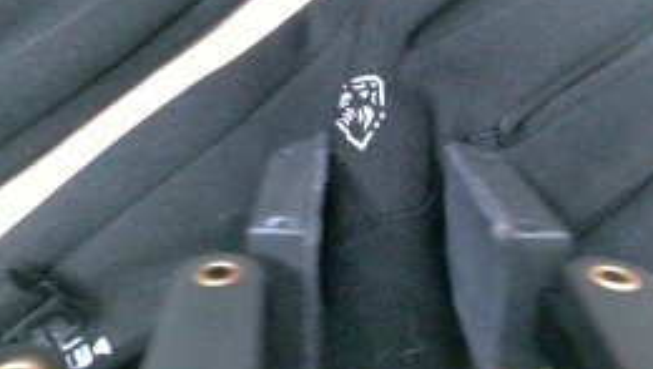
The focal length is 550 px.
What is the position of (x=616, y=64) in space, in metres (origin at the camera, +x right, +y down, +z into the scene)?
(0.051, -0.021, 0.094)

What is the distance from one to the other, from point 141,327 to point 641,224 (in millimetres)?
83

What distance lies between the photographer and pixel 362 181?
0.10 meters

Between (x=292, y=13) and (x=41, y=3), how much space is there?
0.155 ft

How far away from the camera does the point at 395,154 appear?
0.313 feet

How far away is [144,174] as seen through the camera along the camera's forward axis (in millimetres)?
96

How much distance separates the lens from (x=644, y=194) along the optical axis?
0.297 feet

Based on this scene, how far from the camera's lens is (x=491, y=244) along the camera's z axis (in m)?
0.07

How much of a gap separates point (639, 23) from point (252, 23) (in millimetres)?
72

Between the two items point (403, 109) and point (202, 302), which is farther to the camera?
point (403, 109)

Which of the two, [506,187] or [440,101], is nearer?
[506,187]

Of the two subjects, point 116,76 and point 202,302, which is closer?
point 202,302

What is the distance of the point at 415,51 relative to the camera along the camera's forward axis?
10.0cm

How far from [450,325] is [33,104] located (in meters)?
0.08

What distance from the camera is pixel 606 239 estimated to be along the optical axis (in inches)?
3.50

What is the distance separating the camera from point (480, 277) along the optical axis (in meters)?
0.07

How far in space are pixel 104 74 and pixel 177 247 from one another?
37 mm

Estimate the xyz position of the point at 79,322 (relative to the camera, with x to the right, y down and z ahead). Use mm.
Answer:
(-41, 23, 93)

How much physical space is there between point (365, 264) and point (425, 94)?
0.03 metres

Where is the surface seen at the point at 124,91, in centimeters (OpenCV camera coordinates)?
(-3.8, -1.8, 10.2)

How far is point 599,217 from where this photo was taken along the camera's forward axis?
8.9 cm
